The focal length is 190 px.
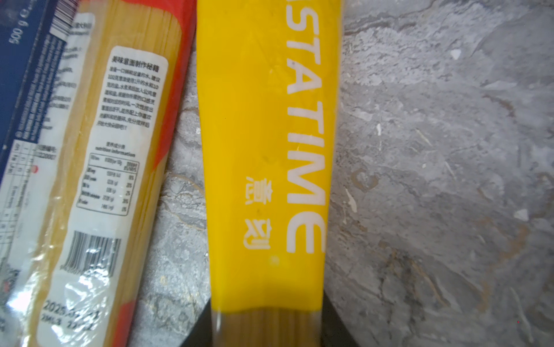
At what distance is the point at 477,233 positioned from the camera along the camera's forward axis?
0.323 ft

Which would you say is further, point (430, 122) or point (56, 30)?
point (56, 30)

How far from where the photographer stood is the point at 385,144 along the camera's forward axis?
0.364ft

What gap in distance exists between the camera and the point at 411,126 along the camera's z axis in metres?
0.110

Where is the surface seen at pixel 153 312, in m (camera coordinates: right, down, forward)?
(-0.069, 0.084, 0.121)

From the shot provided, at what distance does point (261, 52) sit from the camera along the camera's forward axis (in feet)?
0.243

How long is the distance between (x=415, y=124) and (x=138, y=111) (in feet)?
0.528

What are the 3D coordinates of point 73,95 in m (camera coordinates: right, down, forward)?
(-0.116, -0.042, 0.118)

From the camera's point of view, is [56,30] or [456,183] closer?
[456,183]

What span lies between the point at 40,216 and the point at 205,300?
4.15 inches

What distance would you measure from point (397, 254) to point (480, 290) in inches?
1.53

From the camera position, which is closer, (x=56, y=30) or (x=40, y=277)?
(x=40, y=277)

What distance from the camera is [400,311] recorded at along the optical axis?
0.100 meters

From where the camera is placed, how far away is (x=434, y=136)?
4.23 inches

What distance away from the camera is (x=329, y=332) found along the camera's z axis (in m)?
0.060

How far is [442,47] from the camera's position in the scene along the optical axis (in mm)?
112

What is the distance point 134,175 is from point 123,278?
5.5 cm

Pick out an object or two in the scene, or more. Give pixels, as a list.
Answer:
- yellow PASTATIME bag [264,149]
